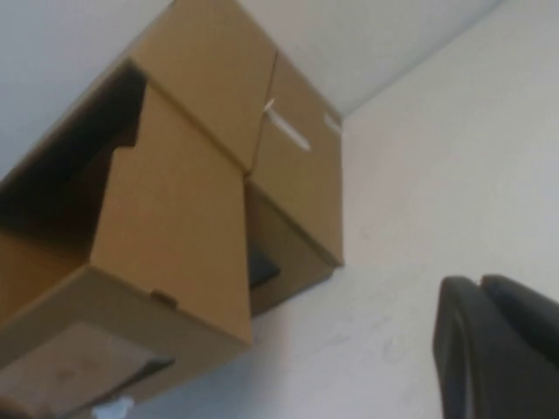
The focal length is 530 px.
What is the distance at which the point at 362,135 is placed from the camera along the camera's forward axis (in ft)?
2.31

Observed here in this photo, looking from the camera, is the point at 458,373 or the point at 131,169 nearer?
the point at 458,373

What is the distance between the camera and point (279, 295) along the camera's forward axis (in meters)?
0.56

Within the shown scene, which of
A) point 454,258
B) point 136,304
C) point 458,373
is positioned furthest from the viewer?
point 454,258

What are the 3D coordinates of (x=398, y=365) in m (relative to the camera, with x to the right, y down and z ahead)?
(0.095, 0.113, 0.398)

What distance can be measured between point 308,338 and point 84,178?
26.8cm

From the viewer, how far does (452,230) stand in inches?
17.86

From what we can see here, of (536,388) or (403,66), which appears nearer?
(536,388)

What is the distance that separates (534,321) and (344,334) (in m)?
0.38

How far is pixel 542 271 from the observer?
364 mm

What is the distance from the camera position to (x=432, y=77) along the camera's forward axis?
0.68 metres

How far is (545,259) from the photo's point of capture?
0.37 meters

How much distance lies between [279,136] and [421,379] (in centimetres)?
30.5

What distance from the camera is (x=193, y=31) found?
0.55m

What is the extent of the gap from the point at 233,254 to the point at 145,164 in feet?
0.31

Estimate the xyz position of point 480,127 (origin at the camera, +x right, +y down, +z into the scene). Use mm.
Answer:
(206, -87, 527)

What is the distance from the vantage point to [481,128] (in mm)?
524

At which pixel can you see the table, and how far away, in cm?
(438, 158), 54.4 cm
